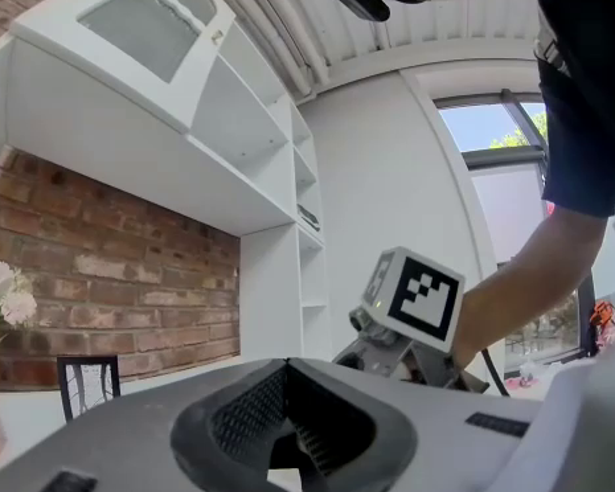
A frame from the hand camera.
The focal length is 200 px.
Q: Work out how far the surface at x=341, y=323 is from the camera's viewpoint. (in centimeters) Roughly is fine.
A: About 113cm
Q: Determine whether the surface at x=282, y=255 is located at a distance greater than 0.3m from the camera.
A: Yes
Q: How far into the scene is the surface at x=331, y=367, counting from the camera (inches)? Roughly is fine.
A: About 4in
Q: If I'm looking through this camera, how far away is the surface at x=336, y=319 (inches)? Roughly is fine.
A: About 45in
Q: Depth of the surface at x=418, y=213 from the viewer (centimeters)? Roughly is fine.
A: About 111cm
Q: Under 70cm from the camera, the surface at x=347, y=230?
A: No
